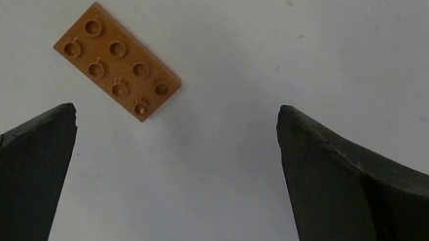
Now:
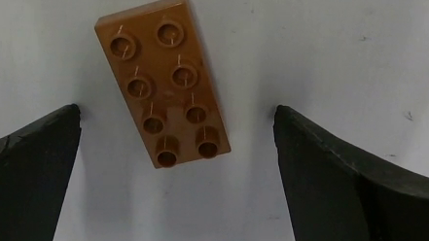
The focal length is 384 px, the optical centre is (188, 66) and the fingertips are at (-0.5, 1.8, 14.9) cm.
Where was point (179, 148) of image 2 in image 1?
[148, 100]
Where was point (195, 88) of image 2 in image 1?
[129, 54]
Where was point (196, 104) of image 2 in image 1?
[137, 63]
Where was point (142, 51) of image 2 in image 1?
[84, 46]
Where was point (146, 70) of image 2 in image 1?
[93, 57]
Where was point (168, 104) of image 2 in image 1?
[121, 72]
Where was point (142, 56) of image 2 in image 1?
[86, 49]
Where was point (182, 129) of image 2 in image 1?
[140, 85]
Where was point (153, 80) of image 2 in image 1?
[101, 61]
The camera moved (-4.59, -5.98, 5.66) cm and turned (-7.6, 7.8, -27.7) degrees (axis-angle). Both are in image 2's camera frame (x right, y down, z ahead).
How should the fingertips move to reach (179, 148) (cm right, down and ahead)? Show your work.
Match in image 1: (148, 100)
Lens distortion: small
With the camera's turn undone = (148, 100) rotated by (7.6, -7.8, 27.7) degrees = (97, 15)
Disparity in y = 15 − 148 = -133 px
Pixels from centre = 15 − 66 = -51 px
Depth = (focal length × move down − pixels from centre × move ahead) / disparity = (384 × (-5.98) − (-51) × 5.66) / (-133) = (-2296.32 − (-288.66)) / (-133) = -2007.66 / (-133) = 15.1 cm
Right of the camera = (x − centre x) × depth / focal length = (179 − 188) × 15.1 / 384 = -0.4 cm
Down from the camera = (y − centre y) × depth / focal length = (148 − 66) × 15.1 / 384 = 3.2 cm
Offset = (right, down, depth) − fingertips = (-0.4, 3.2, 15.1) − (-0.5, 1.8, 14.9) = (0.1, 1.4, 0.2) cm
Would the fingertips close on that exact spot? maybe
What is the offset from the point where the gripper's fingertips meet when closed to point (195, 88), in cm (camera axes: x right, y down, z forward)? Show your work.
Match in image 1: (129, 54)
Lens distortion: small
With the camera's turn undone = (129, 54) rotated by (7.6, -7.8, 27.7) degrees = (100, -37)
Disparity in y = -37 − 88 = -125 px
Pixels from centre = -37 − 66 = -103 px
Depth = (focal length × move down − pixels from centre × move ahead) / disparity = (384 × (-5.98) − (-103) × 5.66) / (-125) = (-2296.32 − (-582.98)) / (-125) = -1713.34 / (-125) = 13.7 cm
Right of the camera = (x − centre x) × depth / focal length = (195 − 188) × 13.7 / 384 = 0.2 cm
Down from the camera = (y − centre y) × depth / focal length = (88 − 66) × 13.7 / 384 = 0.8 cm
Offset = (right, down, depth) − fingertips = (0.2, 0.8, 13.7) − (-0.5, 1.8, 14.9) = (0.7, -1.0, -1.2) cm
Would the fingertips close on that exact spot? maybe
